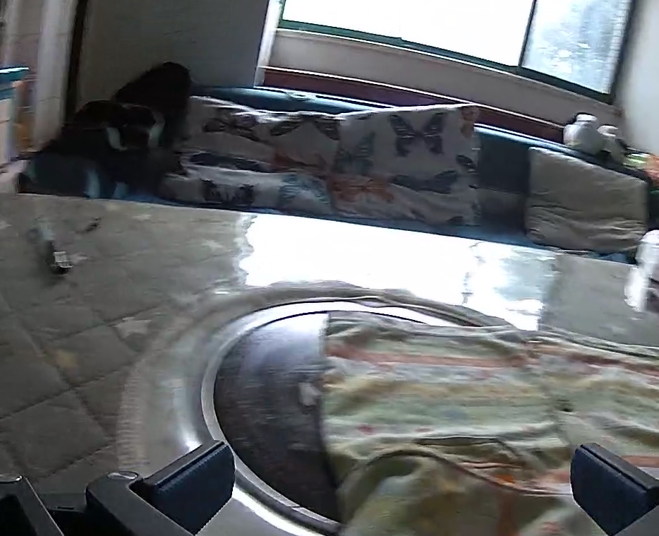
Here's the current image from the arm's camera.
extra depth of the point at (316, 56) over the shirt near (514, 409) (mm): 2244
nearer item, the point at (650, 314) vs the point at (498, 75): point at (650, 314)
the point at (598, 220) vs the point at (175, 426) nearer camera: point at (175, 426)
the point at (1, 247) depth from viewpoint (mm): 435
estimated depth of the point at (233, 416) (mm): 284
